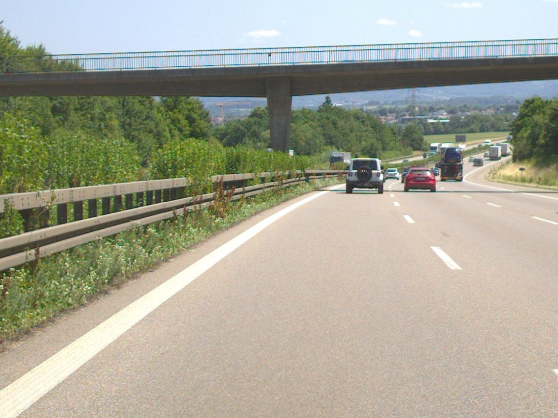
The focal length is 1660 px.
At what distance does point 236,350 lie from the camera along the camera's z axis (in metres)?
13.0

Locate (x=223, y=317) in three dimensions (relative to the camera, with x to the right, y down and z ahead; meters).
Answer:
(-0.53, 1.01, 15.67)

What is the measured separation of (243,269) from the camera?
2219cm

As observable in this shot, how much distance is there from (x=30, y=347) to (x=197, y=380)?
223 cm

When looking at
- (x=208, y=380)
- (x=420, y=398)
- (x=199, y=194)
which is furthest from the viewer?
(x=199, y=194)

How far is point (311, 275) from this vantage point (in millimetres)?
21110

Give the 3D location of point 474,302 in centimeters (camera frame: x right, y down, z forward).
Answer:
(204, 97, 1732)

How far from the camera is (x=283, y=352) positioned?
42.4ft

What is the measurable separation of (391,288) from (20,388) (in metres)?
8.86

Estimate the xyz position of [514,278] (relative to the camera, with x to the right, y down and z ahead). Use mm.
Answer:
(2974, 873, 20865)

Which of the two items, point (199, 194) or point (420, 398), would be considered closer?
point (420, 398)

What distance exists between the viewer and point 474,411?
392 inches

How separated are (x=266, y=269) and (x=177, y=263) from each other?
1568 millimetres

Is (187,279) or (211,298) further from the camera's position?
(187,279)

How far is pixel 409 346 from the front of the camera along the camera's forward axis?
524 inches

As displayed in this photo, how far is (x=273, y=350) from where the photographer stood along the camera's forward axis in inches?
515

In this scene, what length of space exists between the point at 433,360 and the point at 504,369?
0.74 meters

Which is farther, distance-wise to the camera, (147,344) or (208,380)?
(147,344)

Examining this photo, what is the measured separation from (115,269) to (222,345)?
669 centimetres

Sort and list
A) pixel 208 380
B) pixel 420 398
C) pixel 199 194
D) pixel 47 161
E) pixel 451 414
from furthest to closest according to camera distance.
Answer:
1. pixel 199 194
2. pixel 47 161
3. pixel 208 380
4. pixel 420 398
5. pixel 451 414

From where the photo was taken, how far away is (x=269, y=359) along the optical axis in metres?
12.5

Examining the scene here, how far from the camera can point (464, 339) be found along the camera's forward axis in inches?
548

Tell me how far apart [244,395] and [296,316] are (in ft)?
17.1
